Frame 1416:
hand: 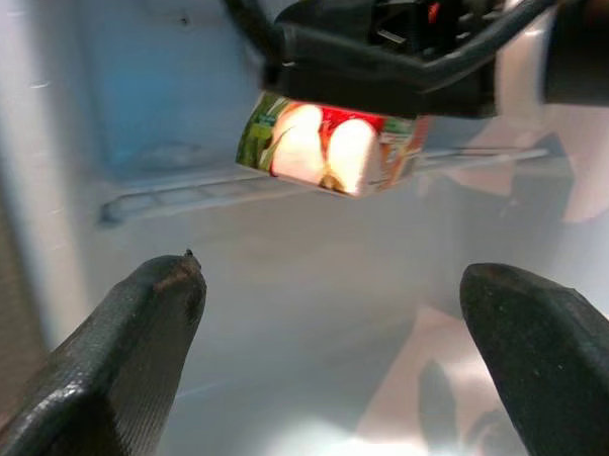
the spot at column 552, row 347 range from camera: 6.8 centimetres.
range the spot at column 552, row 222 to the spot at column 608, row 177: 5.7 centimetres.
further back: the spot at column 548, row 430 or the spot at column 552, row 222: The spot at column 552, row 222.
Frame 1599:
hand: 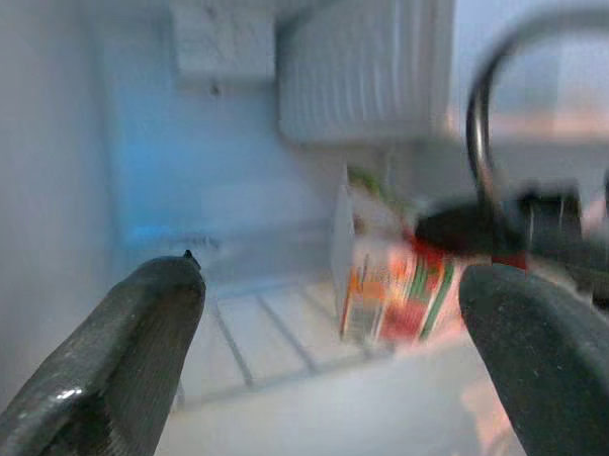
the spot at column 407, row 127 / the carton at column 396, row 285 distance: 8.0 centimetres.
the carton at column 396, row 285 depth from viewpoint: 18.1 centimetres.
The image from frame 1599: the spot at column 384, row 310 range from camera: 19.0 centimetres.
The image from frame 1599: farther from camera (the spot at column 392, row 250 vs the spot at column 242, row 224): The spot at column 242, row 224.
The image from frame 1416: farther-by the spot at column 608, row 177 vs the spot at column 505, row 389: 23.0 centimetres.
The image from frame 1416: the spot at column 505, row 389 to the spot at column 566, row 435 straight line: 1.7 centimetres.
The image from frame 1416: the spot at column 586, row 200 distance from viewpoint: 32.8 centimetres.
